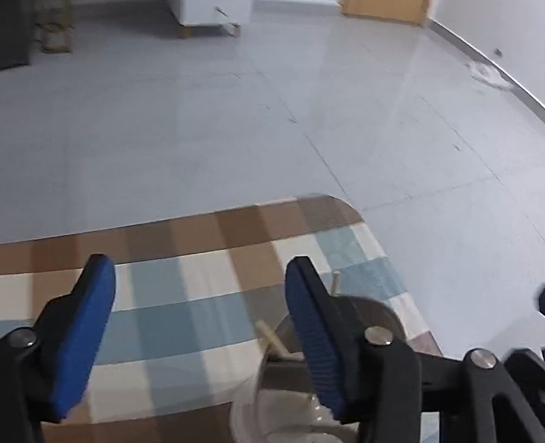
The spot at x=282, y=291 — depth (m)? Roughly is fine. I'd estimate 0.46 m.
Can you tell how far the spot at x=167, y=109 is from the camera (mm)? It's about 1216 mm away.
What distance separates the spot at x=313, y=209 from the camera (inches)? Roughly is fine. About 22 in from the camera.
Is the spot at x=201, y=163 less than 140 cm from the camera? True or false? True
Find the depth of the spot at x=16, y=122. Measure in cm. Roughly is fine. It's roughly 102 cm from the lens.
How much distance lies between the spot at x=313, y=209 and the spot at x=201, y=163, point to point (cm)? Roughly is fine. About 61 cm apart.
